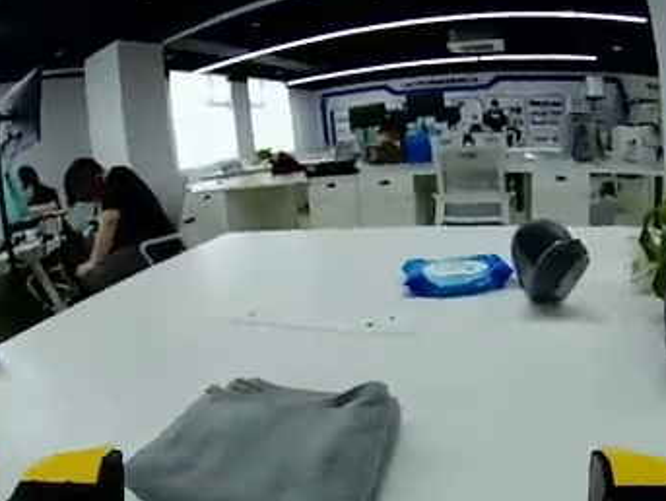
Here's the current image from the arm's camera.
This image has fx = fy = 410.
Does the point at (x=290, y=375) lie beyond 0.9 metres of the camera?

nope

